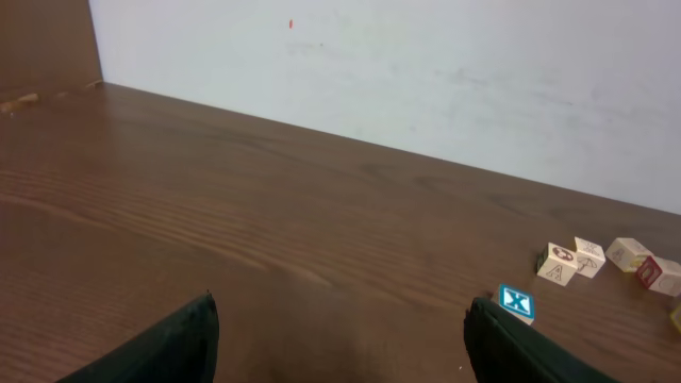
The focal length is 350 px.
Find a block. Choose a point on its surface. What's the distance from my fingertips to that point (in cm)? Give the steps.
Where the fingertips would meet: pixel (339, 314), depth ≈ 9.5 cm
Block: pixel (628, 253), depth ≈ 41.0 cm
Ahead = object depth − fingertip depth = 41.0 − 9.5 = 31.5 cm
Right of the fingertips ≈ 34.4 cm
Down from the fingertips ≈ 4.1 cm
Total distance = √(ahead² + right² + down²) = √(31.5² + 34.4² + 4.1²) = 46.8 cm
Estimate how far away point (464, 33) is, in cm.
50.7
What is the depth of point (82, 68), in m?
0.597
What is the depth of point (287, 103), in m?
0.607
